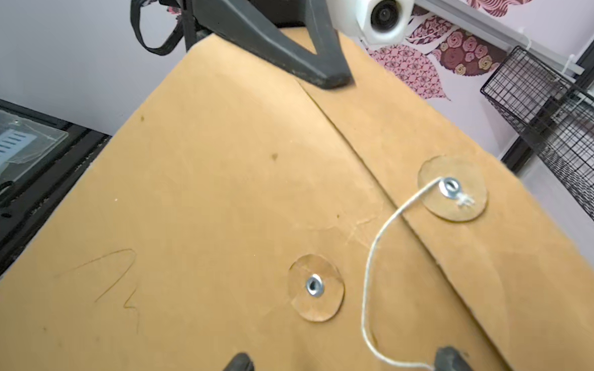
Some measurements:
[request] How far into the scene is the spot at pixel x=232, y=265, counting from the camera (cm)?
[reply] 14.8
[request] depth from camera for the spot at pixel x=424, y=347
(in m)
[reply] 0.099
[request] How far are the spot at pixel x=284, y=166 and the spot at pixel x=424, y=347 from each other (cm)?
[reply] 7.9
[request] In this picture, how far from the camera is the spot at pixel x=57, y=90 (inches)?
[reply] 25.7
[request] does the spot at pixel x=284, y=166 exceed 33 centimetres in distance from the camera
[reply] no
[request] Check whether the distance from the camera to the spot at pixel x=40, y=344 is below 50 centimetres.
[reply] yes
